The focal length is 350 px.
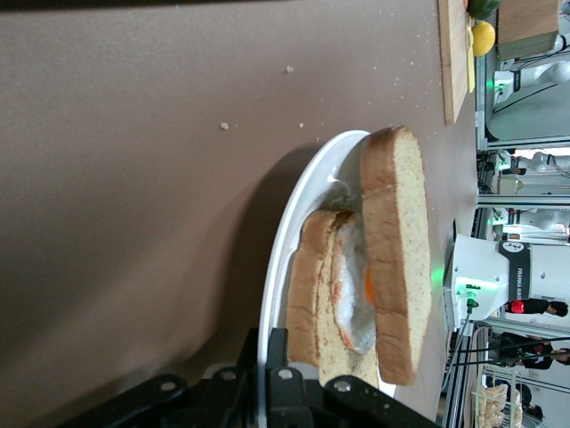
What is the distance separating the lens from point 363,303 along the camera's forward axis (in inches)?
7.64

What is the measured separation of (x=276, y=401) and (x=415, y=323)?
11.5cm

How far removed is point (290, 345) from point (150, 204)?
0.090m

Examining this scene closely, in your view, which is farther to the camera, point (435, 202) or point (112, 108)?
point (435, 202)

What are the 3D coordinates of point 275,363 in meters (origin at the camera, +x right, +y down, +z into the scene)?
(-0.005, 0.054, 0.128)

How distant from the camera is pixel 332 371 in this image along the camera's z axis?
0.549 ft

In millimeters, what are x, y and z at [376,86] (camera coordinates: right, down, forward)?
(82, -122, 318)

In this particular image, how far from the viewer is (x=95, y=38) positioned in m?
0.103

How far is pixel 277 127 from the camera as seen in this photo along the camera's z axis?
184 millimetres

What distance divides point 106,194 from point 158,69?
49 mm

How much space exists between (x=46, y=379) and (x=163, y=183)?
68mm

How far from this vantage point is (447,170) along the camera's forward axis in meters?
0.703

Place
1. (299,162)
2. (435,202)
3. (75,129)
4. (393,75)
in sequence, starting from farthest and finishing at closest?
(435,202) > (393,75) > (299,162) > (75,129)

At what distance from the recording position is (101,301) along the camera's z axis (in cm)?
10.6

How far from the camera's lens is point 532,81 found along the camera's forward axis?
6.830ft

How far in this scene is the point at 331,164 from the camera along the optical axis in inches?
7.42

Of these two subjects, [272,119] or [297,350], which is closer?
[297,350]

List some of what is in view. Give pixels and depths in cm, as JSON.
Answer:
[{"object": "fried egg", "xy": [352, 299], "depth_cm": 18.6}]
